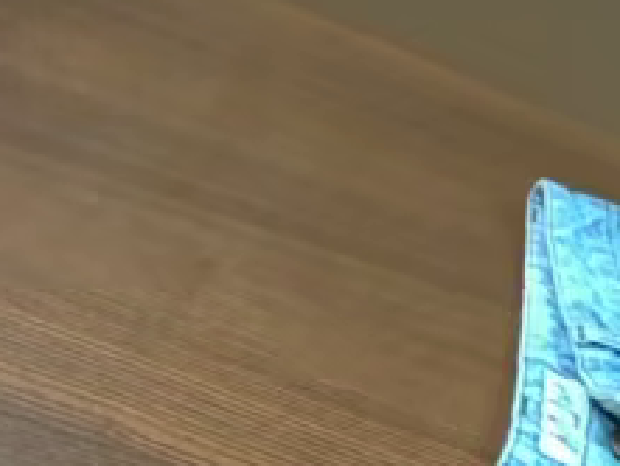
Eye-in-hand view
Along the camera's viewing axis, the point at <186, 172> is 0.422 meters out.
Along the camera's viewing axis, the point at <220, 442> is 0.302 meters out.
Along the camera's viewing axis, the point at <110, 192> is 0.395 meters out.
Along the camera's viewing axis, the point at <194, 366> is 0.326 meters out.
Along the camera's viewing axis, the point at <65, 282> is 0.345 meters out.
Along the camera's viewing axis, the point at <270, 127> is 0.472 meters out.
